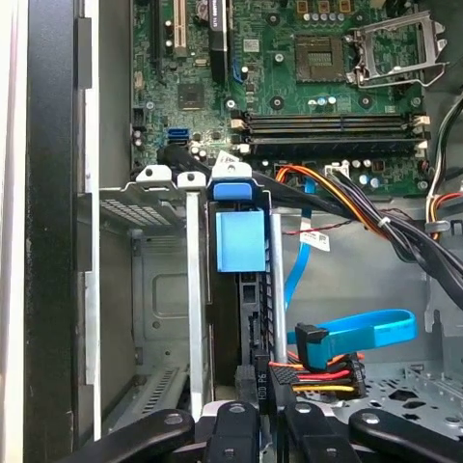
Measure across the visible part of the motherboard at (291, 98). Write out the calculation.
Real size ~ 24.5 cm
Endpoints: (133, 98), (422, 98)
Apparent size = 422 - 133 = 289 px
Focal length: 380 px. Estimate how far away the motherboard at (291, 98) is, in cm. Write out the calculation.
Depth = focal length * real size / apparent size = 380 * 24.5 / 289 = 32.2 cm
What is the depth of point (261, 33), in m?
0.327
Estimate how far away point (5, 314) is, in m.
0.314
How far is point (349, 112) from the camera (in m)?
0.321
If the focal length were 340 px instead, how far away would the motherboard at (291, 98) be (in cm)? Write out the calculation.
Depth = focal length * real size / apparent size = 340 * 24.5 / 289 = 28.8 cm
